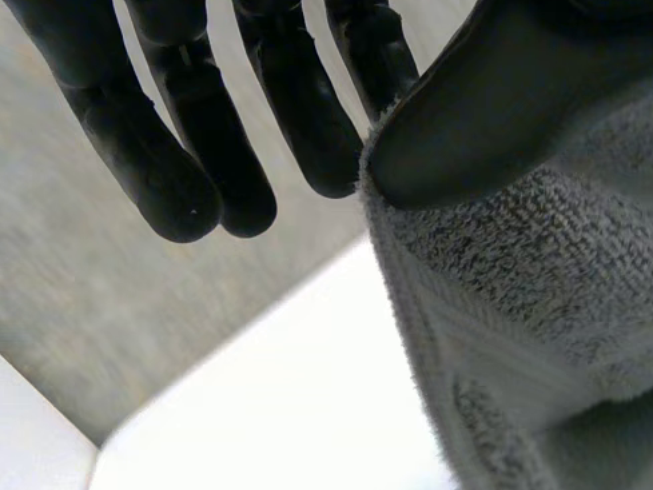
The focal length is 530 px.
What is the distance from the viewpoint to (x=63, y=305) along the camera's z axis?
65.9 cm

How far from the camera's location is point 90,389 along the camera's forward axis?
696mm

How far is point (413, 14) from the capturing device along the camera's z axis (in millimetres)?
725

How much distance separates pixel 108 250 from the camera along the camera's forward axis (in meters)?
0.664

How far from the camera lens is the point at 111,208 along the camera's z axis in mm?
655

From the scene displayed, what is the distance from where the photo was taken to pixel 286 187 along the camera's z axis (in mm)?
726

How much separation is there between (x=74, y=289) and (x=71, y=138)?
187 millimetres

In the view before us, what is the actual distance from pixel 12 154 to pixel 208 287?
10.97 inches

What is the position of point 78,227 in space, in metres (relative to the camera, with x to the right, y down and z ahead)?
(-0.306, -0.021, 0.646)

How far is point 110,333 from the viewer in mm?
682

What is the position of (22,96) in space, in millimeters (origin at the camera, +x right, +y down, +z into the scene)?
(-347, -169, 595)

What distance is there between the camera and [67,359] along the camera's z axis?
67.3cm

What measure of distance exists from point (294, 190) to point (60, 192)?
293 mm

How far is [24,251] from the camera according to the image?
2.072 feet

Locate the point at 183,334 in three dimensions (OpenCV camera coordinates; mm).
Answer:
(-190, 119, 699)
